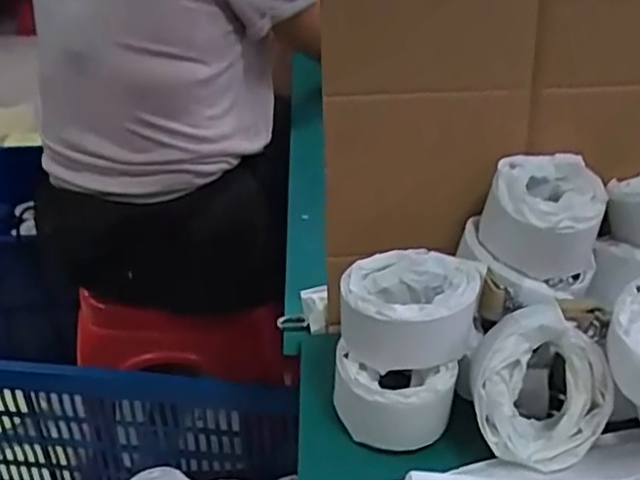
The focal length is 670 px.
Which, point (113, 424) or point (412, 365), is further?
point (113, 424)

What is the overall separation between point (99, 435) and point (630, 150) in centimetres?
88.4

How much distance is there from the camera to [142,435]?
106.9cm

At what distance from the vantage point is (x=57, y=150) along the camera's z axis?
0.957 meters

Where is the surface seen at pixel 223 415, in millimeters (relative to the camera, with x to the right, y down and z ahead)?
(-147, 266, 1018)

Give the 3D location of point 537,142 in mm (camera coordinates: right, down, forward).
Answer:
(177, -79, 544)

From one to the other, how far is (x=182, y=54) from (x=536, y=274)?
54.3 centimetres

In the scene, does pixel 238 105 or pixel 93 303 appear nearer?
pixel 238 105

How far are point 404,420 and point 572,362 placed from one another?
0.117 m

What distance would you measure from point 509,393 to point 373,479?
10.6cm

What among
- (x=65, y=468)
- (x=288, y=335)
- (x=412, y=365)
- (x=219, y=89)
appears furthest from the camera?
(x=65, y=468)

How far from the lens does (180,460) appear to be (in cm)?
106.5

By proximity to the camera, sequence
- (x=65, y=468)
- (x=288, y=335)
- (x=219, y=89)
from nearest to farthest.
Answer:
(x=288, y=335) → (x=219, y=89) → (x=65, y=468)

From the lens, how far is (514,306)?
0.486m

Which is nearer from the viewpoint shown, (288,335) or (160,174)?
(288,335)

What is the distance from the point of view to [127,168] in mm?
877

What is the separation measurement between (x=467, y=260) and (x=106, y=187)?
577mm

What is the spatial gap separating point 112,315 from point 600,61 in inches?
30.50

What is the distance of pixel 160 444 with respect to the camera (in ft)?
3.548

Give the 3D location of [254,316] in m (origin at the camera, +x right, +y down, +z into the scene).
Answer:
(-0.097, 0.114, 0.991)

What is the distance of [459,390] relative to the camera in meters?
0.498

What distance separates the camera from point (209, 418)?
3.379 ft

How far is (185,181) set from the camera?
0.860 meters
